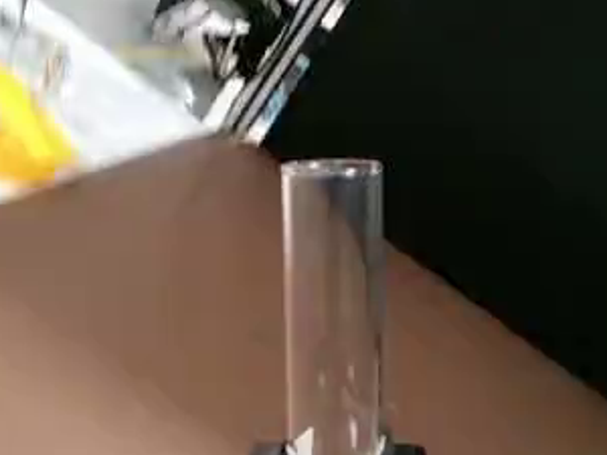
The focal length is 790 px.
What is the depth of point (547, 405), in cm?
114.8
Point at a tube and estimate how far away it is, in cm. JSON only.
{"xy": [330, 195], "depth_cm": 13.3}
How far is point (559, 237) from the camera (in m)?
1.33
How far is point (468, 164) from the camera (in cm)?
132.6
